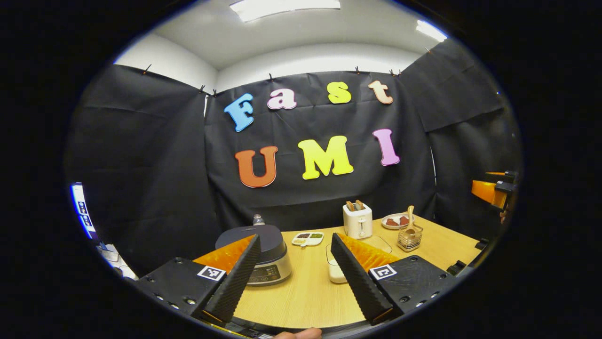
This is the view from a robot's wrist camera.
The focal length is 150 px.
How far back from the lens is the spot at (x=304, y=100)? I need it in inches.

41

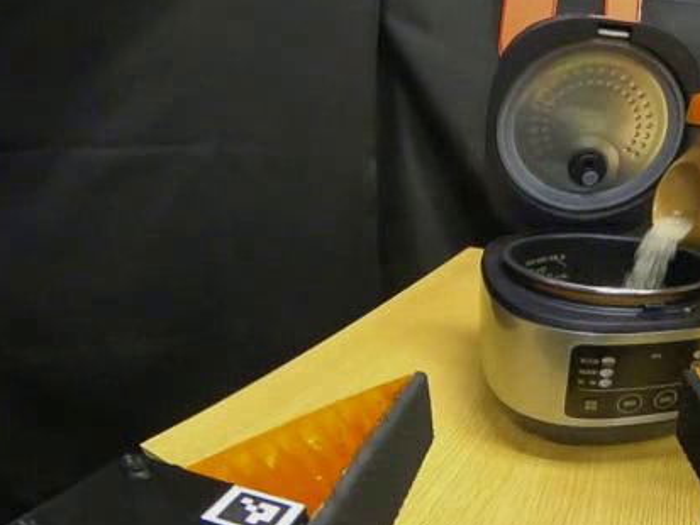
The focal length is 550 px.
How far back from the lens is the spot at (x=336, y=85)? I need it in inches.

39

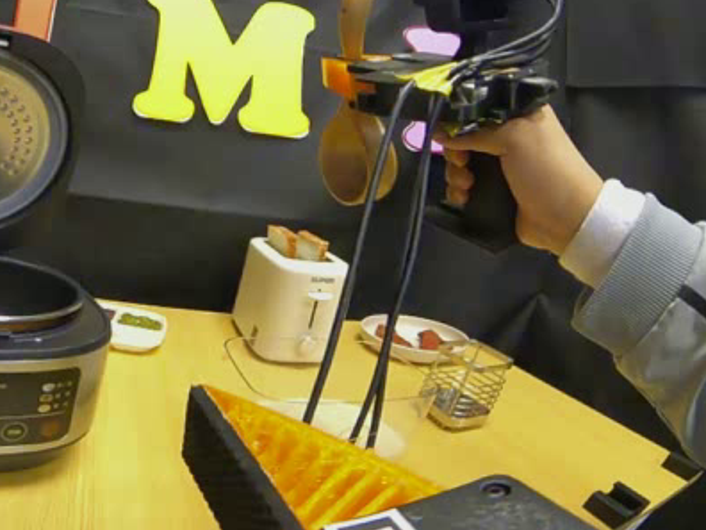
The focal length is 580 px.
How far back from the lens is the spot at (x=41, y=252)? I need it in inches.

36

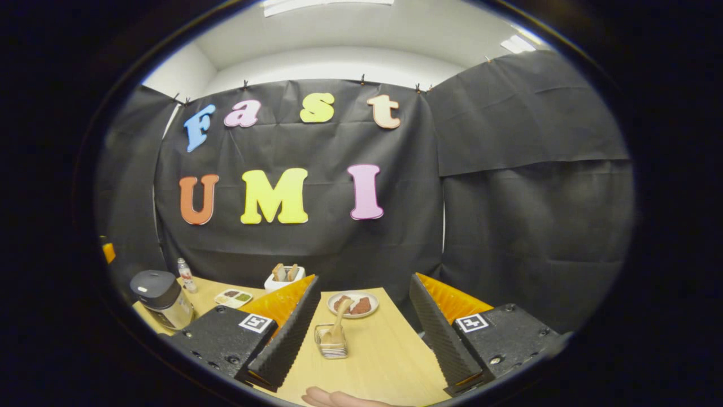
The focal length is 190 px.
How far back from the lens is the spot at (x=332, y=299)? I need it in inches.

26

